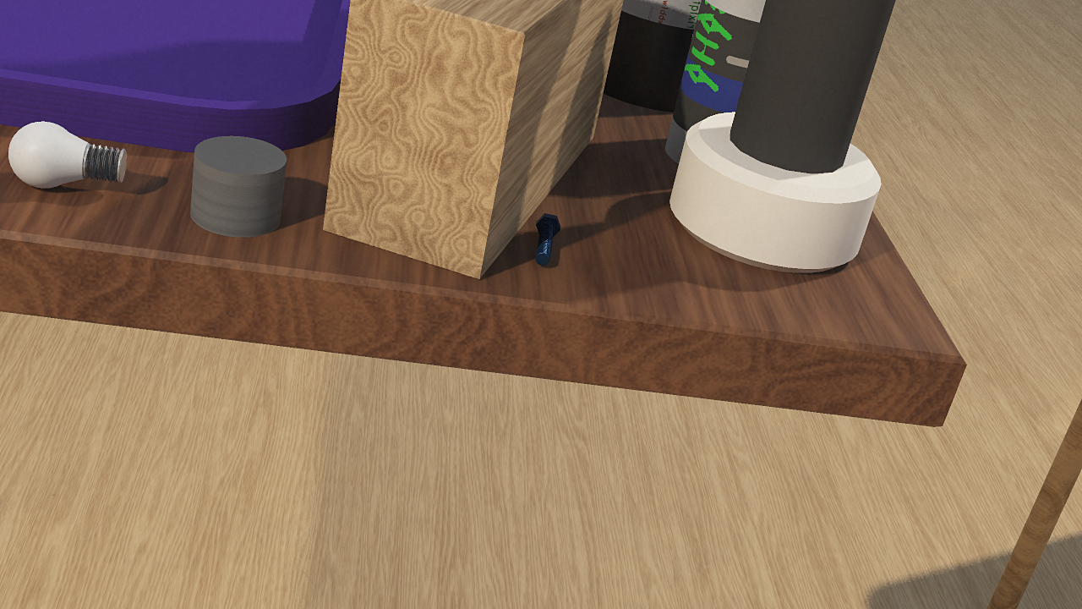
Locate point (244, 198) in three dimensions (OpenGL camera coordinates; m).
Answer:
(-0.096, 0.034, -0.446)

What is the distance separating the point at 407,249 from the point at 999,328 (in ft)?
6.175

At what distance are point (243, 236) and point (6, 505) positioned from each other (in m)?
1.069

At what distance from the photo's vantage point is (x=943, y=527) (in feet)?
5.486

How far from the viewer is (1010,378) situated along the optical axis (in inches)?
80.22

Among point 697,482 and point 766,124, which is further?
point 697,482

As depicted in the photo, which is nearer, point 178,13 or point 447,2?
point 447,2

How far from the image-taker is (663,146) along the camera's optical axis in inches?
23.33

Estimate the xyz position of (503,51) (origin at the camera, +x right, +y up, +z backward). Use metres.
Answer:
(-0.012, 0.077, -0.420)

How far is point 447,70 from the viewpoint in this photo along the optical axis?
1.406 ft

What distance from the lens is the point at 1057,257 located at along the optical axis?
2.471 m

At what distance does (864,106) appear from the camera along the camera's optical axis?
300.5cm

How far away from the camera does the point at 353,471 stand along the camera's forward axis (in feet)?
5.093

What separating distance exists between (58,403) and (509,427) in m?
0.525

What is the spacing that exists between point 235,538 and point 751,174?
1.047 metres

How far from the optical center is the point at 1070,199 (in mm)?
2744

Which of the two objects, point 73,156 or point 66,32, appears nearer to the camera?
point 73,156
